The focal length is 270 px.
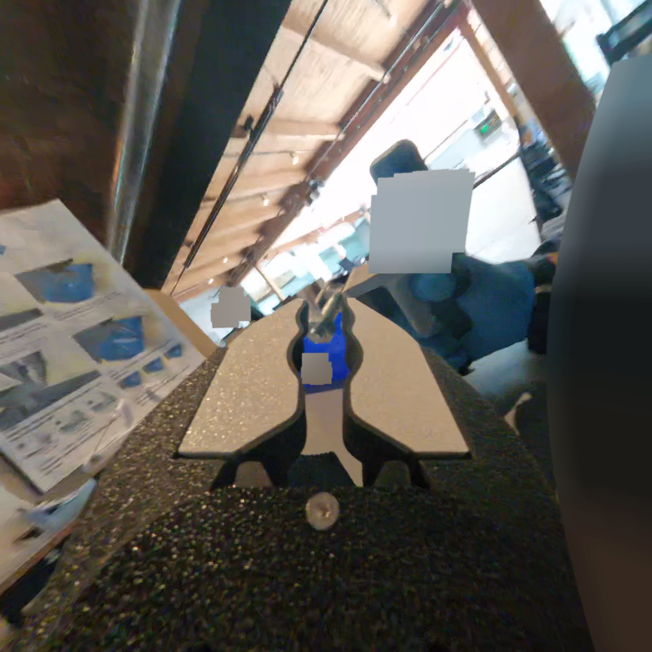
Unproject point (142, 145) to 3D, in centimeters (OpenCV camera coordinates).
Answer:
(-147.9, -144.9, 220.1)

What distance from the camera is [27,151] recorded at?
236.5cm

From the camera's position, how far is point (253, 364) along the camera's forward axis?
3.42 inches

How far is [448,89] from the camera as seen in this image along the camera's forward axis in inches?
196.77

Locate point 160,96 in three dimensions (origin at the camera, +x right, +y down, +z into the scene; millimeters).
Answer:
(-1164, -1613, 1924)

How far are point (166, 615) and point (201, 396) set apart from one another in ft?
0.15

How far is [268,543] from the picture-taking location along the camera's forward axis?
45 millimetres

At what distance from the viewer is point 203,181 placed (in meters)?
2.71

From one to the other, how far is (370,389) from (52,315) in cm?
60.3

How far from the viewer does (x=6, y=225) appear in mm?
474

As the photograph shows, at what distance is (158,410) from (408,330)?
185mm

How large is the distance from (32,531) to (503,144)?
25.284 feet

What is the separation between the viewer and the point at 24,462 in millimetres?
369

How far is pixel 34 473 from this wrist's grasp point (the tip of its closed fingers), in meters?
0.50

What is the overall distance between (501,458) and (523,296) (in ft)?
0.62

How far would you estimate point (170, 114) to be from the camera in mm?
2428

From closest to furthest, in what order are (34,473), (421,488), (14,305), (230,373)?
(421,488) → (230,373) → (34,473) → (14,305)

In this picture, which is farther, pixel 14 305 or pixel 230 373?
pixel 14 305

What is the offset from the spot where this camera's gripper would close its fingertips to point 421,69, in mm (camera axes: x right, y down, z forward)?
(1654, -4441, 4605)

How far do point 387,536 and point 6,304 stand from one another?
641 mm

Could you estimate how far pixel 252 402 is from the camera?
0.07 meters

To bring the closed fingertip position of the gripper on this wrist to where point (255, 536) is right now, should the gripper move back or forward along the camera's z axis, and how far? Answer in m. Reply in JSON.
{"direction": "back", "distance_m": 0.097}

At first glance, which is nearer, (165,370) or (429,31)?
(165,370)

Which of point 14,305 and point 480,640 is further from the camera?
point 14,305

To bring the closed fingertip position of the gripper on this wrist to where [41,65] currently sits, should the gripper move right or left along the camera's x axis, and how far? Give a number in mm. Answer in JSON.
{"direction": "left", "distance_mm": 2058}

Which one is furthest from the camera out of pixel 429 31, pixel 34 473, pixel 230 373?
pixel 429 31

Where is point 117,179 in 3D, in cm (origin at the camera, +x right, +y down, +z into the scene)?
(-183.6, -129.1, 241.1)
